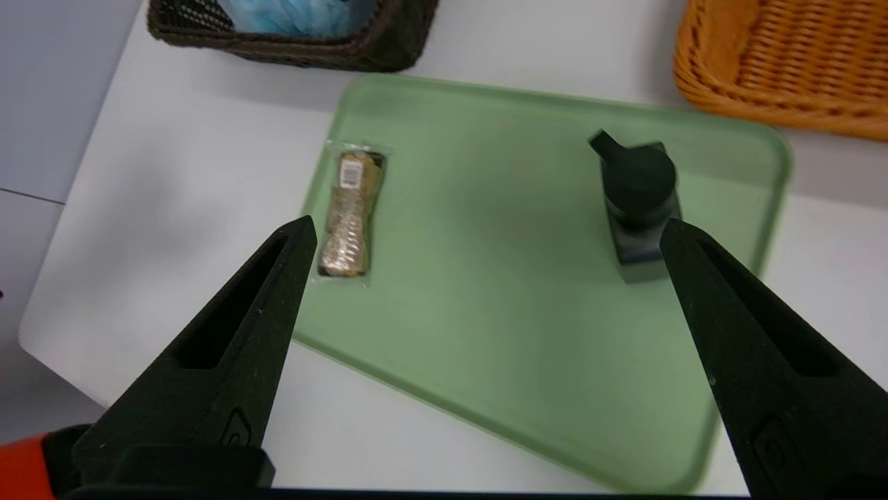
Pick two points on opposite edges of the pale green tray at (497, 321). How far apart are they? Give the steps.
Physical span ≈ 27.2 cm
Edges: (507, 438), (569, 97)
Span in the image = sqrt((569 - 507)^2 + (438 - 97)^2) = 347 px
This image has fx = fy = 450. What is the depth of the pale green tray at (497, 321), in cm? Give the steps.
Distance from the camera = focal length * physical span / span in the image = 450 * 27.2 / 347 = 35.3 cm
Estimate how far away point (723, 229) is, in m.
0.308
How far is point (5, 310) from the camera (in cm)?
59.7
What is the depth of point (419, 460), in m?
0.360
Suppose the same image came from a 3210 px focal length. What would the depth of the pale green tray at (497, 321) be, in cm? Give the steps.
Distance from the camera = focal length * physical span / span in the image = 3210 * 27.2 / 347 = 251.6 cm
